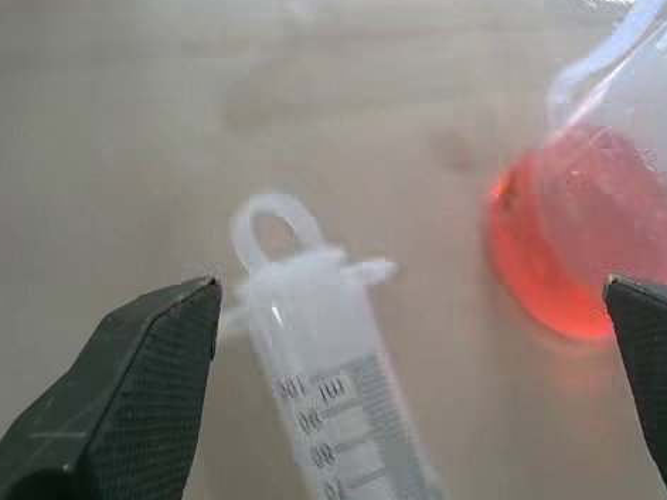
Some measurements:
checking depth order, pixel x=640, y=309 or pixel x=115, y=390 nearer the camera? Looks like pixel x=115, y=390.
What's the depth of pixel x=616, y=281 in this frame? Its depth is about 3.8 inches.
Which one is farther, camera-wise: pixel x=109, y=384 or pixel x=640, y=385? Pixel x=640, y=385 is the more distant one.
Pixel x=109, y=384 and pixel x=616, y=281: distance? I'd say 3.2 inches.
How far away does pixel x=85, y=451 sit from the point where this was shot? 2.2 inches or so.
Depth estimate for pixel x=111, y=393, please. Around 2.5 inches.
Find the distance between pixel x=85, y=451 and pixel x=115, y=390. About 0.3 inches apart.
